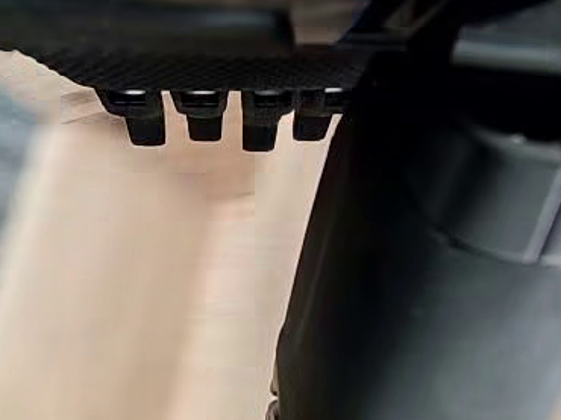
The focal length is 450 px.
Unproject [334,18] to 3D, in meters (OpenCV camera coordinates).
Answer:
(0.006, -0.021, 0.051)

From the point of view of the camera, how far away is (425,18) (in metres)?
0.05

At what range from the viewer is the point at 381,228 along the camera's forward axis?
0.172 feet

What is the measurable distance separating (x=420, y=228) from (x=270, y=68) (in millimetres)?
34

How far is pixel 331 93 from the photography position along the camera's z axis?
99mm

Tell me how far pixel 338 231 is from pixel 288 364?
0.02 m

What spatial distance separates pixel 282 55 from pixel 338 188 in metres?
0.02

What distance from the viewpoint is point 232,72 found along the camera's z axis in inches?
2.86

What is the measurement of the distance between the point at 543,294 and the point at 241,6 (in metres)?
0.04

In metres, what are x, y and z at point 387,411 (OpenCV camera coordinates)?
(0.013, 0.025, 0.057)

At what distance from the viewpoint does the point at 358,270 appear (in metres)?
0.06

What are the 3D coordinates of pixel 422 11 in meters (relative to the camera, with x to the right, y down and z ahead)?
(0.015, -0.021, 0.051)

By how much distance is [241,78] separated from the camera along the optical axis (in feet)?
0.25

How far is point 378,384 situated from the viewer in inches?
2.20

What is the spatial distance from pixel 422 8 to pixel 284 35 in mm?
15

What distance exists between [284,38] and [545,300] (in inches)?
1.57

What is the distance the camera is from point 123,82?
81mm

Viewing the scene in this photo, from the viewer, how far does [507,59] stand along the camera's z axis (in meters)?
0.05
